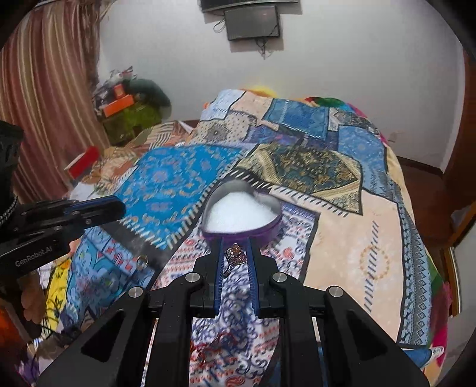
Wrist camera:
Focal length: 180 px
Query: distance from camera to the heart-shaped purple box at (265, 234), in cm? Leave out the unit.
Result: 20.5
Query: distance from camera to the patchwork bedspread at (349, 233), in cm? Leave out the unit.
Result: 22.2
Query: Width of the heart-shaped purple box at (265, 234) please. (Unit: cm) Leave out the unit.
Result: 9.9
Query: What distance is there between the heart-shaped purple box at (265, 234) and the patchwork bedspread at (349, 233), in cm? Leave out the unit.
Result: 13.3
